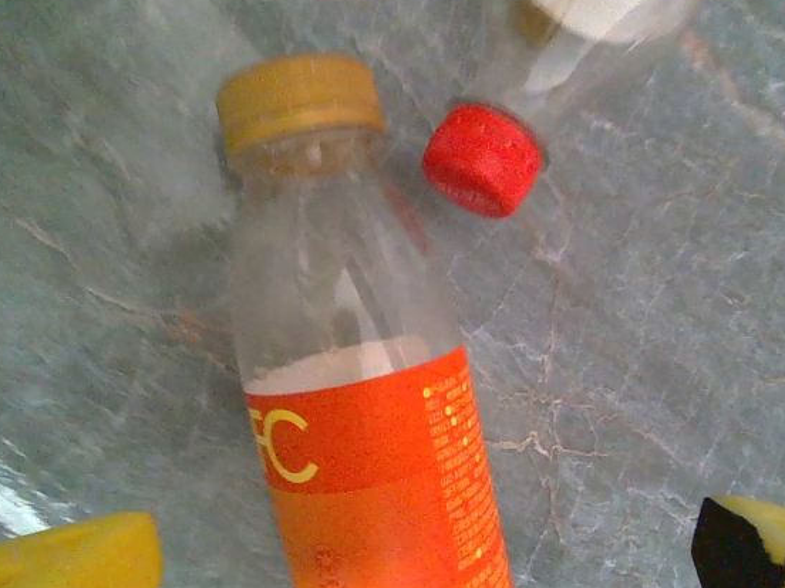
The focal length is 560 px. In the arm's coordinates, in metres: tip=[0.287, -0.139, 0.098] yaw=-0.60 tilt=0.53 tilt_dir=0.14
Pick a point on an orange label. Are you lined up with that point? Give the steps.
Orange label: pixel (377, 475)
Where the gripper would land: (371, 470)
Offset right in the image ≈ 0.001 m
Offset up in the image ≈ -0.002 m
Image right, in the arm's axes = (cos(yaw), sin(yaw)) = (cos(-0.60), sin(-0.60)) = (0.825, -0.565)
Image up, in the arm's axes = (-sin(yaw), cos(yaw)) = (0.565, 0.825)
Move = offset right × image right + offset up × image up = 0.001 × (0.825, -0.565) + (-0.002) × (0.565, 0.825) = (0.000, -0.002) m
Goal = tip + move = (0.287, -0.139) + (0.000, -0.002) = (0.287, -0.141) m
Length of the move = √(0.000² + (-0.002)²) = 0.002 m
Lined up (within 0.02 m)? 0.002 < 0.02, so yes
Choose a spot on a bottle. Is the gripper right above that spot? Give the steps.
Bottle: pixel (353, 362)
Where the gripper would land: (371, 470)
Offset right in the image ≈ -0.002 m
Offset up in the image ≈ 0.022 m
Image right, in the arm's axes = (cos(yaw), sin(yaw)) = (cos(-0.60), sin(-0.60)) = (0.825, -0.565)
Image up, in the arm's axes = (-sin(yaw), cos(yaw)) = (0.565, 0.825)
Move = offset right × image right + offset up × image up = -0.002 × (0.825, -0.565) + 0.022 × (0.565, 0.825) = (0.011, 0.019) m
Goal = tip + move = (0.287, -0.139) + (0.011, 0.019) = (0.298, -0.120) m
Length of the move = √(0.011² + 0.019²) = 0.022 m
Lined up (within 0.02 m)? 0.022 ≥ 0.02, so no
